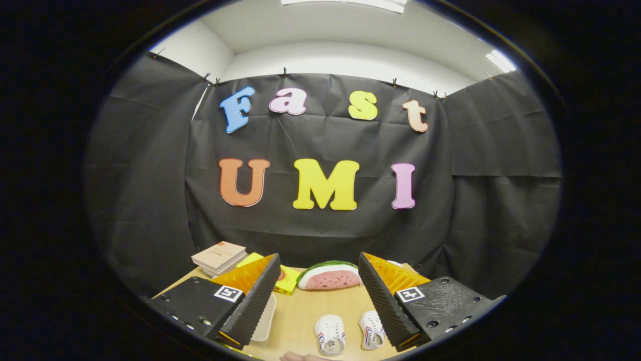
the spot at [449, 238] z distance from camera: 781 mm.
the spot at [304, 220] range from camera: 840 mm.
the spot at [244, 152] depth value: 833 mm.
depth at the spot at [364, 161]: 853 mm.
camera-to-spot at [401, 79] distance: 878 mm.
